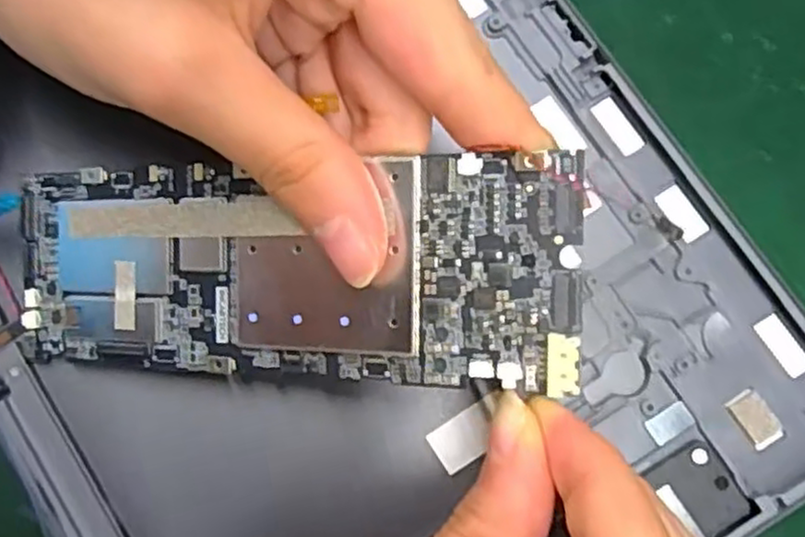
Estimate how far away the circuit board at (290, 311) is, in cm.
15.3
